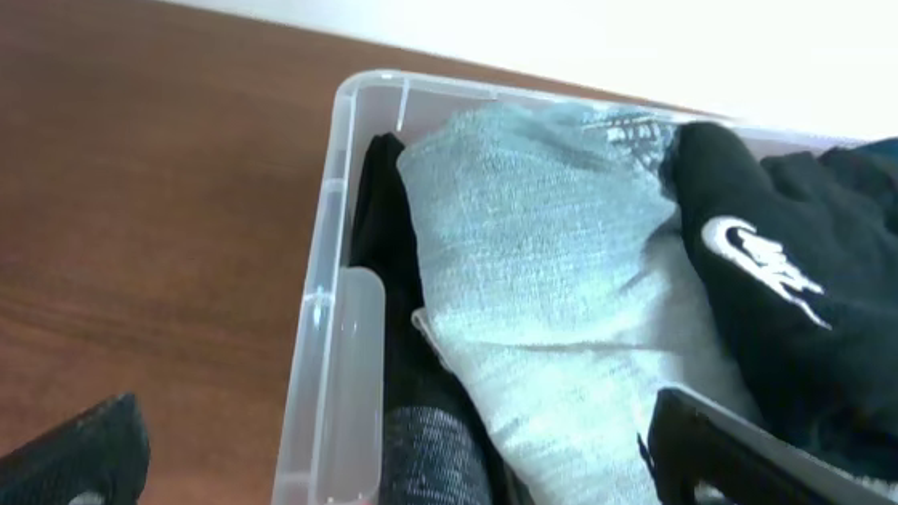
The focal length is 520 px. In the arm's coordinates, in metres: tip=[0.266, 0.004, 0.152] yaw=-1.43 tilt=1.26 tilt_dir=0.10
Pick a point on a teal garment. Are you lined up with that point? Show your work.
Teal garment: pixel (879, 148)
Where the gripper would land if lowered vertically: below the picture
Error right in the picture ≈ 0.238 m
Error up in the picture ≈ 0.167 m
Picture right, in the arm's axes = (cos(yaw), sin(yaw)) = (cos(-1.43), sin(-1.43)) = (0.140, -0.990)
Picture up, in the arm's axes = (-sin(yaw), cos(yaw)) = (0.990, 0.140)
Move = error right × picture right + error up × picture up = 0.238 × (0.140, -0.990) + 0.167 × (0.990, 0.140) = (0.199, -0.212) m
Goal = tip + move = (0.266, 0.004) + (0.199, -0.212) = (0.465, -0.208) m
Distance to move = √(0.199² + (-0.212)²) = 0.291 m
Lined up (within 0.02 m)? 0.291 ≥ 0.02, so no
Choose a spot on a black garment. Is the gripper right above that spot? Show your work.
Black garment: pixel (797, 220)
Where the gripper would land if lowered vertically: below the picture
Error right in the picture ≈ 0.145 m
Error up in the picture ≈ 0.093 m
Picture right, in the arm's axes = (cos(yaw), sin(yaw)) = (cos(-1.43), sin(-1.43)) = (0.140, -0.990)
Picture up, in the arm's axes = (-sin(yaw), cos(yaw)) = (0.990, 0.140)
Move = error right × picture right + error up × picture up = 0.145 × (0.140, -0.990) + 0.093 × (0.990, 0.140) = (0.112, -0.131) m
Goal = tip + move = (0.266, 0.004) + (0.112, -0.131) = (0.378, -0.127) m
Distance to move = √(0.112² + (-0.131)²) = 0.172 m
Lined up (within 0.02 m)? 0.172 ≥ 0.02, so no
